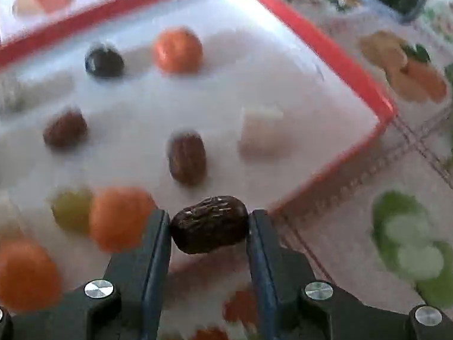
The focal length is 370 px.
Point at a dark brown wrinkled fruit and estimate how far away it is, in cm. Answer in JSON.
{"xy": [212, 224], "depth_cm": 11.6}
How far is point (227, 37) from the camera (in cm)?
28.5
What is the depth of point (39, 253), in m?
0.157
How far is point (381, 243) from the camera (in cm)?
18.8
